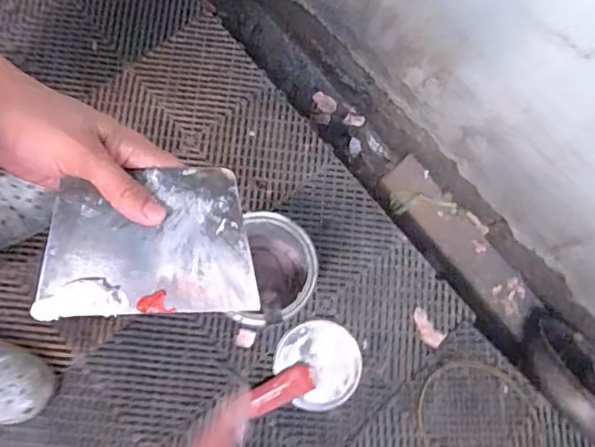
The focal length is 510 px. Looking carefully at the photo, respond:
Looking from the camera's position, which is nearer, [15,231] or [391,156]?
[15,231]

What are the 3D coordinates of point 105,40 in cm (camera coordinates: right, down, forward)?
(-38.5, -36.8, 101.8)

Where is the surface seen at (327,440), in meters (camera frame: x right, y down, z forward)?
(0.053, 0.381, 0.887)

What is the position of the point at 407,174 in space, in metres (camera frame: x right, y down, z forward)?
(0.253, -0.113, 1.187)

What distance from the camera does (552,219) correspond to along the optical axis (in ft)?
2.900

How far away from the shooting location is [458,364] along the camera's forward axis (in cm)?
91.2

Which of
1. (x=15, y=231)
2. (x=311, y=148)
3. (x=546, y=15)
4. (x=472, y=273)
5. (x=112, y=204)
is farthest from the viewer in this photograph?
(x=472, y=273)

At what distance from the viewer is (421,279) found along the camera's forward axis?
96.1 cm

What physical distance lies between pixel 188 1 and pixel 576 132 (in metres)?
0.753

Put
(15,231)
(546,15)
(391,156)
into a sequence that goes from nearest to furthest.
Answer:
(546,15)
(15,231)
(391,156)

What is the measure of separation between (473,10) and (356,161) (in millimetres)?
584

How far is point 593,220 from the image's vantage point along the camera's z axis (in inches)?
31.83

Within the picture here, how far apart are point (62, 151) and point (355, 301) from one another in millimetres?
703

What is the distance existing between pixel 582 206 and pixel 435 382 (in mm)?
382

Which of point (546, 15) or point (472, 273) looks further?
point (472, 273)

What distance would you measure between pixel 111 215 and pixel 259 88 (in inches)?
28.55

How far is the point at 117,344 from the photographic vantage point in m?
0.894

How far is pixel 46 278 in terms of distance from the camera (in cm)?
32.9

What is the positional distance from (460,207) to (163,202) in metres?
0.904

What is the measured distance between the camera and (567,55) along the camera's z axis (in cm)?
63.0

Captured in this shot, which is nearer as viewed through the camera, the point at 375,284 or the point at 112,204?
the point at 112,204

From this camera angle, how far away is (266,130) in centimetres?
100.0

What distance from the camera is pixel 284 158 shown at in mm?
991
